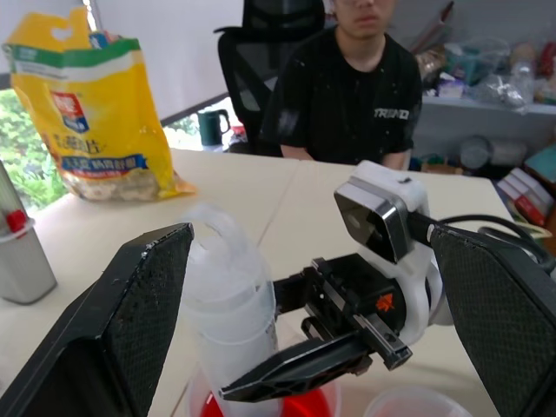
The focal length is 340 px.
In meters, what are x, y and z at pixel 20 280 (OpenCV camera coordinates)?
(-0.275, 0.073, 0.363)

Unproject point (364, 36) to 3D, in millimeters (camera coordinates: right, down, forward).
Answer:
(217, -433, 836)

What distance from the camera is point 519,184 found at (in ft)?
4.367

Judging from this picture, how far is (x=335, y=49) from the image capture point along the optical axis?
887 millimetres

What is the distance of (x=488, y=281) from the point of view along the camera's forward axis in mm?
74

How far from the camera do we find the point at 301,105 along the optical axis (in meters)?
0.932

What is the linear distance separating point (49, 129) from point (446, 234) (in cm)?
56.3

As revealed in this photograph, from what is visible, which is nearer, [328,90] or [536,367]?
[536,367]

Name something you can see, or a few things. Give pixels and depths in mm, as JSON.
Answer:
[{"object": "black shirt", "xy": [343, 96], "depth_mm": 923}]

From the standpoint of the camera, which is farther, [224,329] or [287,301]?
[287,301]

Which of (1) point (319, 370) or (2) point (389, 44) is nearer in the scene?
(1) point (319, 370)

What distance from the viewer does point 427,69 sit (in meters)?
1.404

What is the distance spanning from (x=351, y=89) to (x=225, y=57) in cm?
46.7

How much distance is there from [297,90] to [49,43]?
599 mm

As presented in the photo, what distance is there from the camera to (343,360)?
0.166 m

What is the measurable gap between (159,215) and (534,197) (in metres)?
1.394

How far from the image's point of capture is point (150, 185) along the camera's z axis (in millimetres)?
548

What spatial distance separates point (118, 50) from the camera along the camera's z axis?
1.485ft
